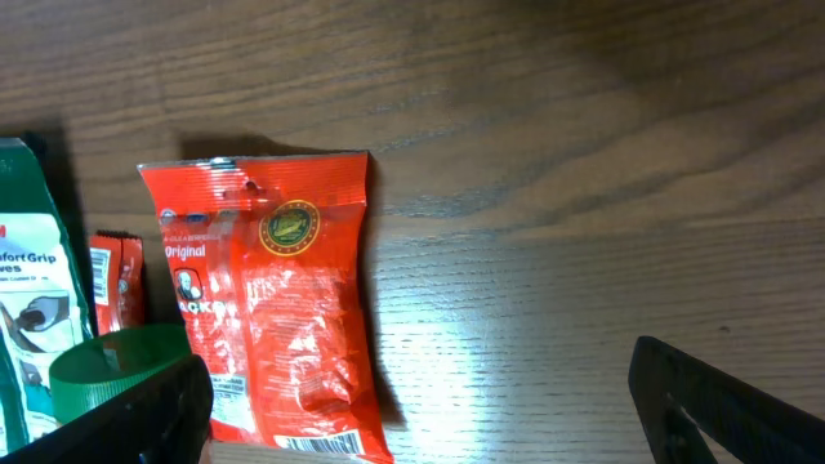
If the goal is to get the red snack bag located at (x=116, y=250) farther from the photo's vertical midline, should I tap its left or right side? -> right
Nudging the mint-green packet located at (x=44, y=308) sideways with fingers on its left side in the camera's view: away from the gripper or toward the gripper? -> toward the gripper
